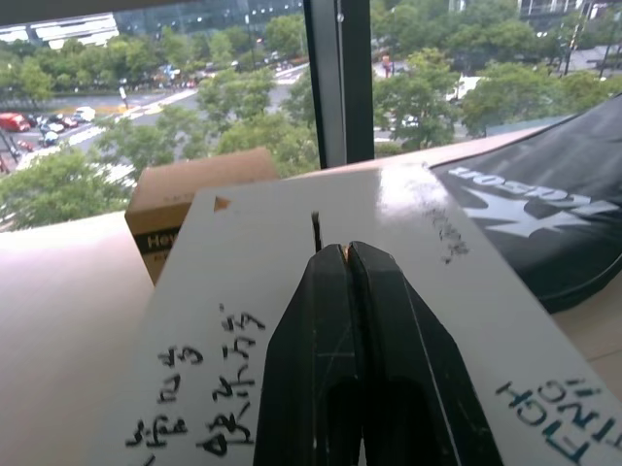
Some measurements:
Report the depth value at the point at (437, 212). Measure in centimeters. 15.6 centimeters
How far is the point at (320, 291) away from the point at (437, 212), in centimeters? 10.0 centimeters
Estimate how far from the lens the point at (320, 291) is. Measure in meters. 0.072 meters
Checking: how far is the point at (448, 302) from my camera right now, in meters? 0.117 meters
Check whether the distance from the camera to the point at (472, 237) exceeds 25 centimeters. no
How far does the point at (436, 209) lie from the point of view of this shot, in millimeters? 158 millimeters
